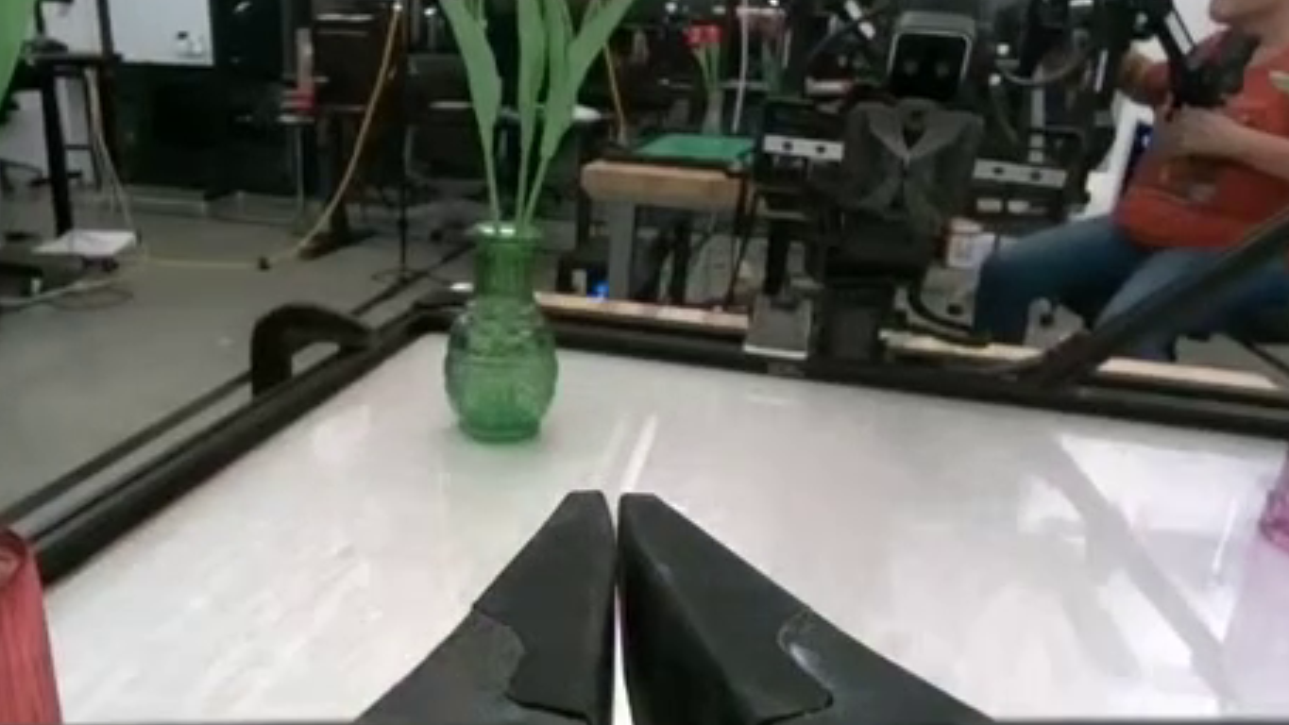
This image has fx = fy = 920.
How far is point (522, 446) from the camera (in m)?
0.597
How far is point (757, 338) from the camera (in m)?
0.773
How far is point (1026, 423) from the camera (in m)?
0.663
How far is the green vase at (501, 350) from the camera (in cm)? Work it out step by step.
Actual span ≈ 13.6 cm
Opposite edges: (501, 225), (501, 440)
Apparent span = 440 - 225 = 215 px
Depth = focal length * actual span / apparent span = 920 * 13.6 / 215 = 58.2 cm
